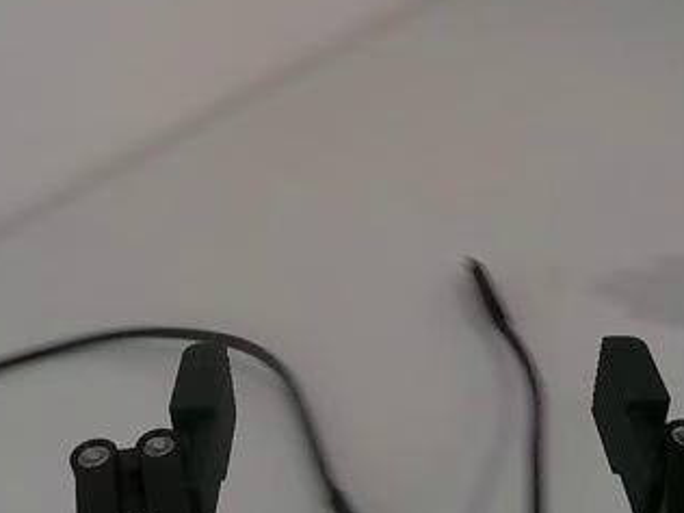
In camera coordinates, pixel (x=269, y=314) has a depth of 33.5 cm.
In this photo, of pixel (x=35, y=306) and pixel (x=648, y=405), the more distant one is pixel (x=35, y=306).
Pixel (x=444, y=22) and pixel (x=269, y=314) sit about 30.7 cm from each other.
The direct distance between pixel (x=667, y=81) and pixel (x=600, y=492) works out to 30.0 cm.
